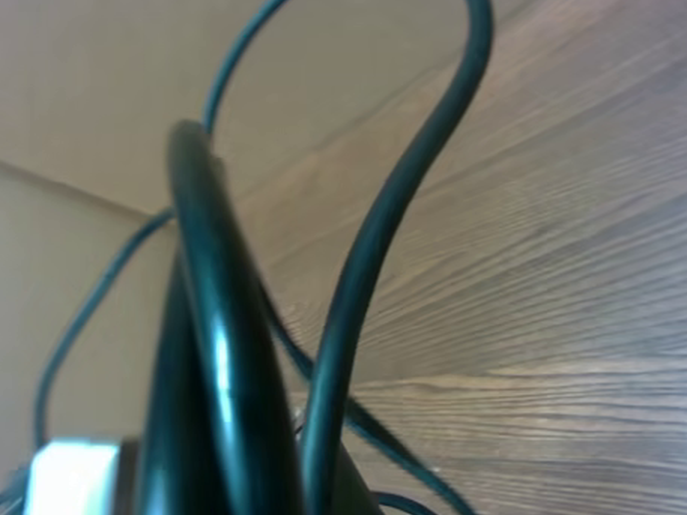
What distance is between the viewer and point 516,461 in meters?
0.40

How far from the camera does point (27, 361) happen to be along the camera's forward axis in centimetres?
85.4

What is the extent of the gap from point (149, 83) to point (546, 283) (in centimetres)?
55.8

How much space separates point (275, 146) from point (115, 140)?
268mm

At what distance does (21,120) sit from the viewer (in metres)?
0.73

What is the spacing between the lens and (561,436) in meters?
0.39

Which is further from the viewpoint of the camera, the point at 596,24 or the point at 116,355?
the point at 116,355

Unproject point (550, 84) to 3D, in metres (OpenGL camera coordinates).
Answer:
(0.196, 0.165, -0.481)

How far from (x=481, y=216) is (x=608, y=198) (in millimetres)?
117

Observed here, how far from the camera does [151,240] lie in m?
1.08

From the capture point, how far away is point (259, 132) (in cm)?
74.5

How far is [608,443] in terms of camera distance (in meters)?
0.36

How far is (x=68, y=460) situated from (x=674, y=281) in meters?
0.39

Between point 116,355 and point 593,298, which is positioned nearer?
point 593,298

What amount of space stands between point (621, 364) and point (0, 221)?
3.318 ft

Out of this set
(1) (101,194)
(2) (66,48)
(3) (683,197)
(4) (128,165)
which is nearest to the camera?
(3) (683,197)

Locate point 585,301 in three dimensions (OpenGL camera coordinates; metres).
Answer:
(0.189, -0.034, -0.401)

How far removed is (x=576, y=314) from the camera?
40.4 centimetres

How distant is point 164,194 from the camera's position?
0.94m

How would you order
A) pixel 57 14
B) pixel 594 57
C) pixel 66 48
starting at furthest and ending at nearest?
pixel 66 48
pixel 57 14
pixel 594 57

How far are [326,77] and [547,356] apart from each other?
0.43m

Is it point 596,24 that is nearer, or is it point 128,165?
point 596,24

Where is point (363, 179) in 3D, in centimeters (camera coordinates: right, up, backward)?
(2.4, 10.5, -65.8)
